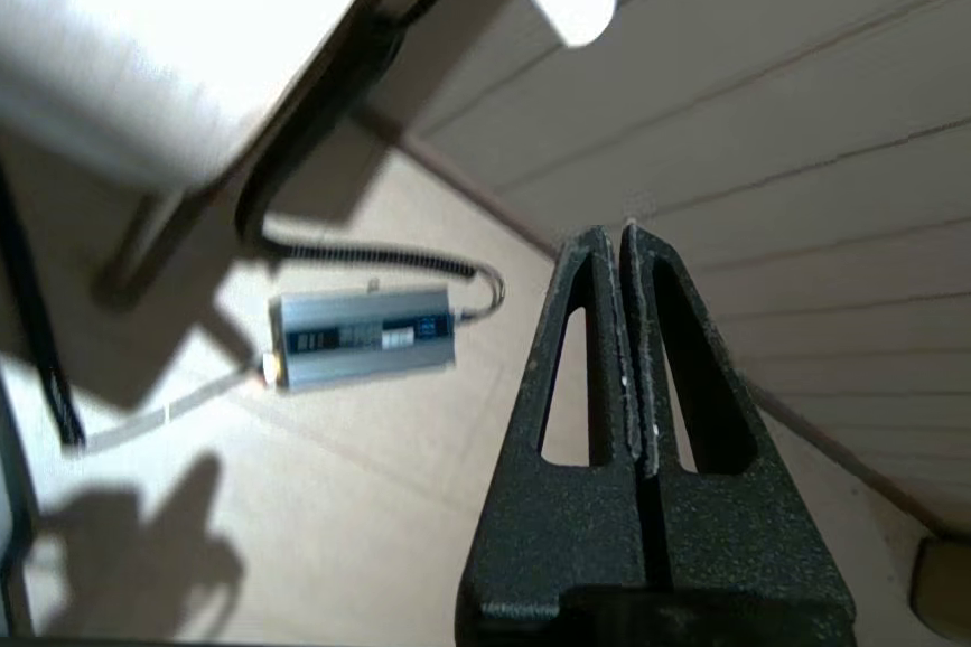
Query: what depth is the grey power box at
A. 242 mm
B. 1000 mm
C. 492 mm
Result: B
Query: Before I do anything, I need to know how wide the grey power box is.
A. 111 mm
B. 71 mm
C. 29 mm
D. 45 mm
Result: A
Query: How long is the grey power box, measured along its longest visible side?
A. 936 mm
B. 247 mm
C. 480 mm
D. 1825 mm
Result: B
